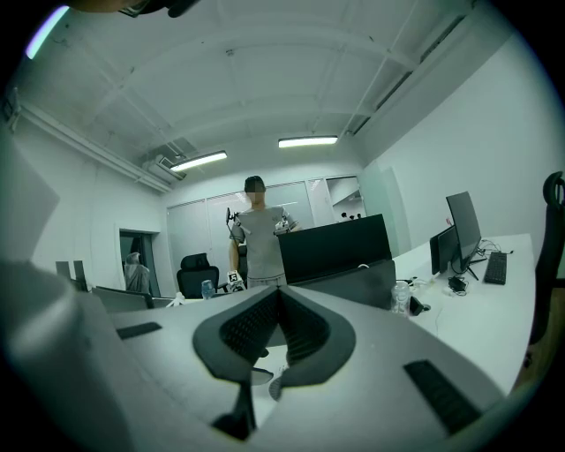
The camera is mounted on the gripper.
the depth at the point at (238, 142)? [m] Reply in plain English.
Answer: Around 3.0 m.
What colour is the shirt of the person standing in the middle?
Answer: The shirt is grey.
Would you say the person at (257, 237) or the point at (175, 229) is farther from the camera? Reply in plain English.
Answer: Looks like the point at (175, 229).
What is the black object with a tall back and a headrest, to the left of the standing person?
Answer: It is an office chair.
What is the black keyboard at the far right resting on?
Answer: The keyboard is resting on a white desk.
